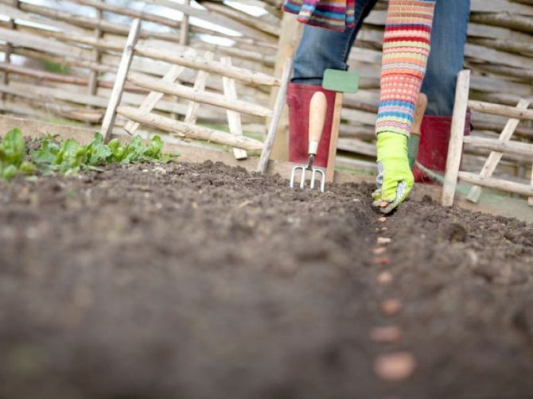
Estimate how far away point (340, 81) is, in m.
2.74
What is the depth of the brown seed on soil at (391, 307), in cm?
105.7
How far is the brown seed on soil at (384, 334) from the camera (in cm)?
93.5
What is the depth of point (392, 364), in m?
0.83
